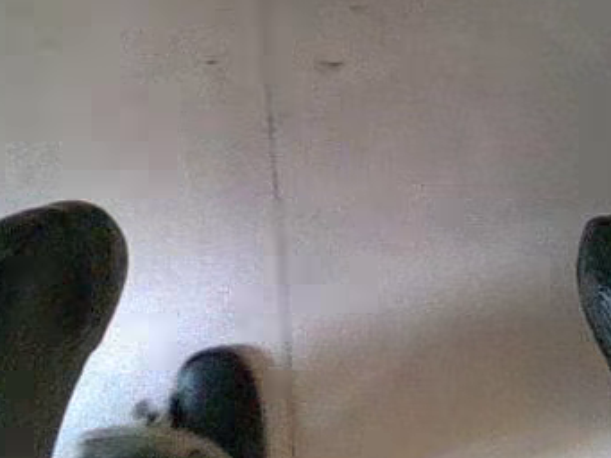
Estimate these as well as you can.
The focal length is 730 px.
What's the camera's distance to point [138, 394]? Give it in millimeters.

601

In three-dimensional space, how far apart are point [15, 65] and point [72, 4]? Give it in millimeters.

70

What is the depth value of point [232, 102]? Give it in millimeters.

603

